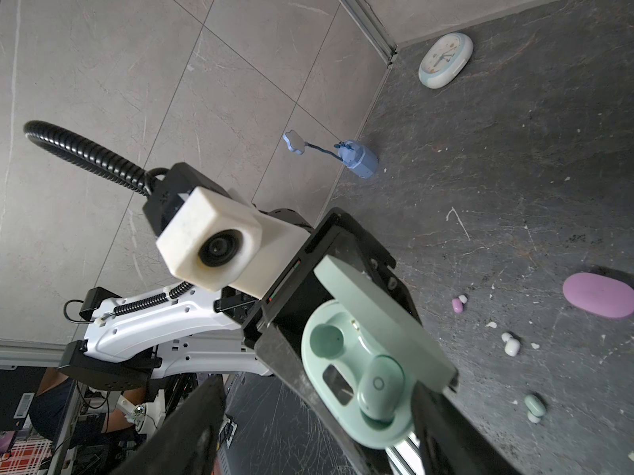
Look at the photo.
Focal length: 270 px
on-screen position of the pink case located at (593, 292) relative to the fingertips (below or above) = above
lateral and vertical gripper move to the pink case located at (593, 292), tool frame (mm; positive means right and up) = 312, -99
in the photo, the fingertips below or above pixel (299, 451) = above
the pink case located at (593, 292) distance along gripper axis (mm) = 177
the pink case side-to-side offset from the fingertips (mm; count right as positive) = 312
